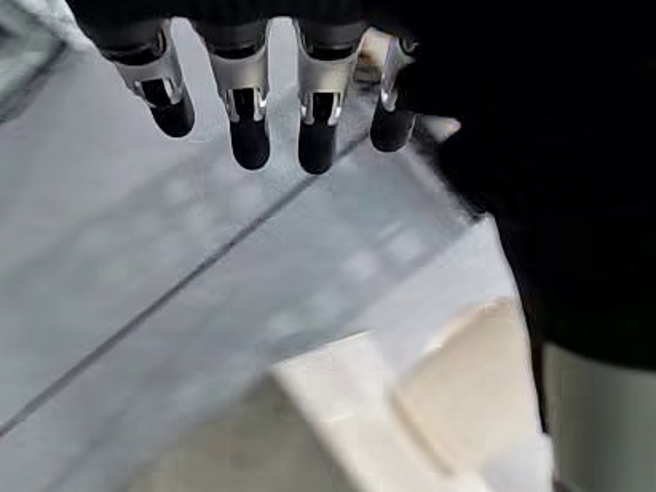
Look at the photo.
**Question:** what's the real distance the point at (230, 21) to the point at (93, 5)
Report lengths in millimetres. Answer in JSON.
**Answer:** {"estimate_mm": 25}

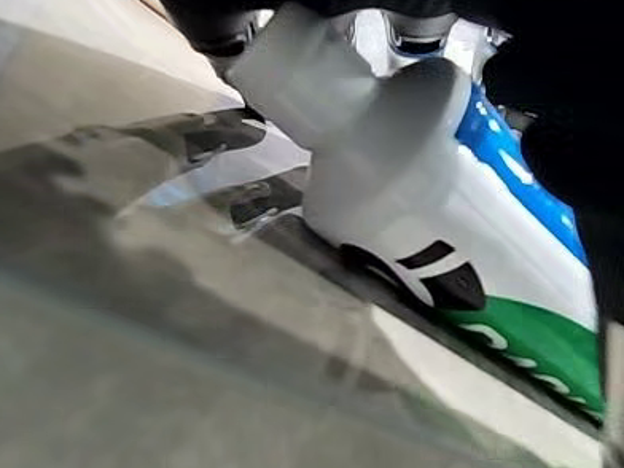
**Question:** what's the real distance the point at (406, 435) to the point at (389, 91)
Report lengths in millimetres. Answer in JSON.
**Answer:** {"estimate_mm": 82}

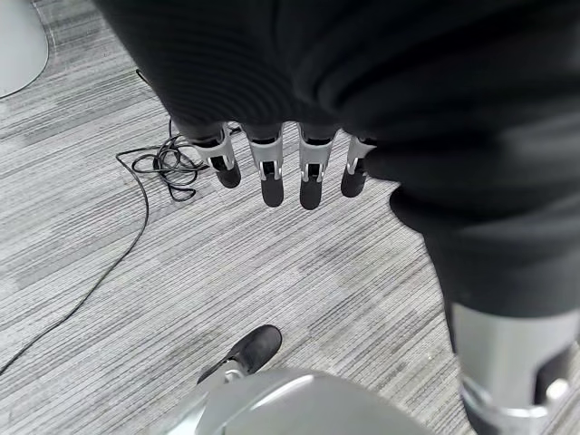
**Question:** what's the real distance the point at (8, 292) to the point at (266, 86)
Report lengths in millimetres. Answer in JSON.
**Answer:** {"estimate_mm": 770}

